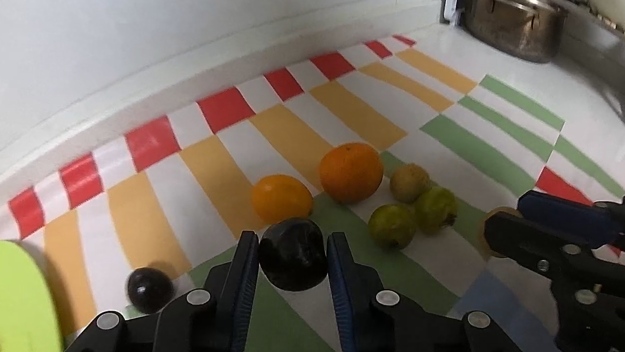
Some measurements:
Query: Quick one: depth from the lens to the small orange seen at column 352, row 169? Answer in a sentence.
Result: Along the camera's viewing axis, the small orange seen at column 352, row 169 is 184 millimeters out.
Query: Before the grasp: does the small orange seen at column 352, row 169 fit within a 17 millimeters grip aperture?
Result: no
